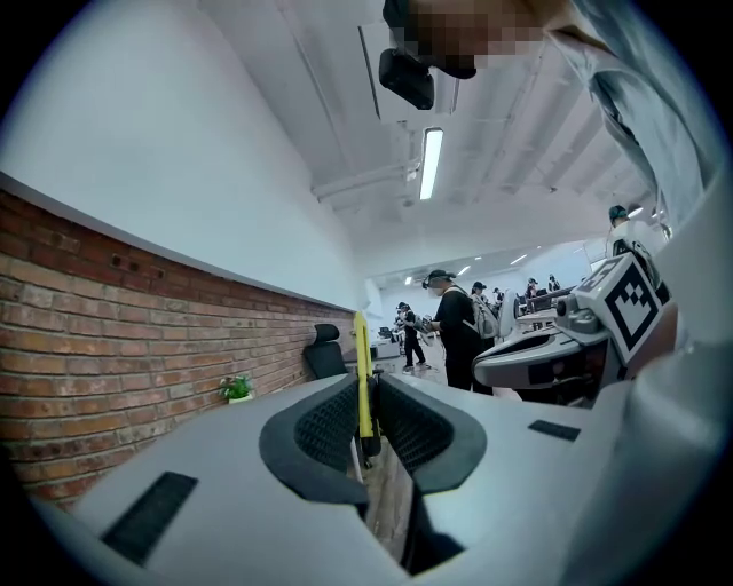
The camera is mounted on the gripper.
the spot at column 345, row 334 depth:
9.2 ft
closest between the spot at column 365, row 258 and the spot at column 286, row 346:
the spot at column 286, row 346
sensor-to-spot at column 345, row 303 distance:
8.6 ft
shallower of the spot at column 286, row 165 and the spot at column 309, row 188:
the spot at column 286, row 165
depth reading for the spot at column 328, row 269:
7.1 ft
